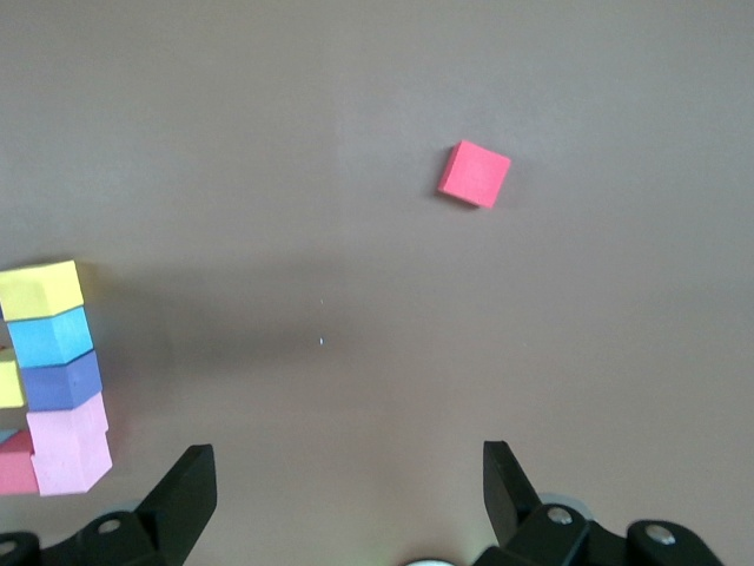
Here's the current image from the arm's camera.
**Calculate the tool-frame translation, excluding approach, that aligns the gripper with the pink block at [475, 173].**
Right 12.3 cm and up 14.4 cm

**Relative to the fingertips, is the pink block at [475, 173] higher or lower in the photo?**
Higher

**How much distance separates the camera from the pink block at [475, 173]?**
51.9 cm

